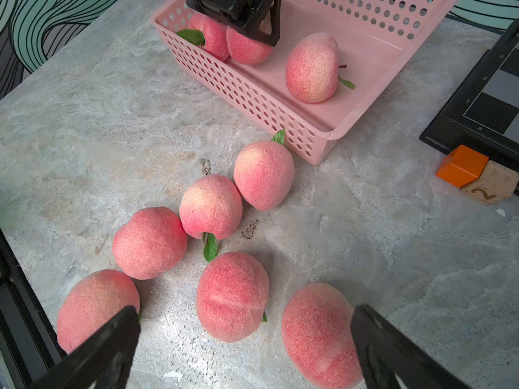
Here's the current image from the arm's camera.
Prompt: If the photo were rotated 180 degrees, which side of the leafy peach would the orange cube seen at column 463, row 165 be on, right or left?
Response: left

Prompt: Which answer, right or left, is the mistaken side of the gripper where the orange cube seen at column 463, row 165 sits in the camera view?
Response: left

Prompt: To bring the cork cube seen at column 490, row 183 into the middle of the view after focusing on the leafy peach, should I tell the operator to pan right or left?
Response: right

Prompt: When packing items in order from the camera's right side to its left side, would the gripper be packed before the cork cube seen at column 490, row 183?
Response: no

